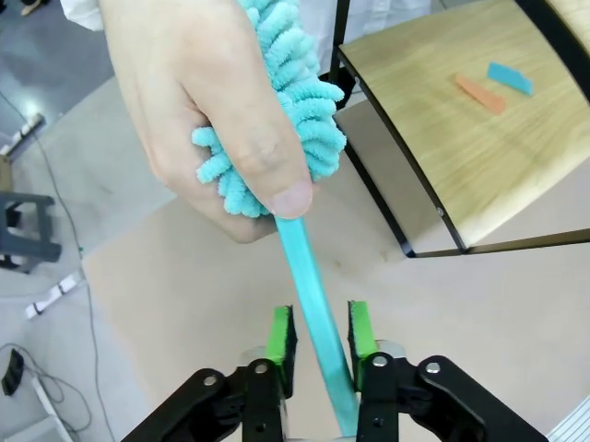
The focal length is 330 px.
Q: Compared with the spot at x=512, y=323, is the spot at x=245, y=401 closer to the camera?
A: yes
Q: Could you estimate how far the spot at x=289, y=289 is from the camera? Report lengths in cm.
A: approx. 39.6 centimeters
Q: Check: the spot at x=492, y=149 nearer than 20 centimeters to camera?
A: no
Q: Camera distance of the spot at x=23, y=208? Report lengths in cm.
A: approx. 136.4 centimeters
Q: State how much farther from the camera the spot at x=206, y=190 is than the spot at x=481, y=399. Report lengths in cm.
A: approx. 4.4 centimeters
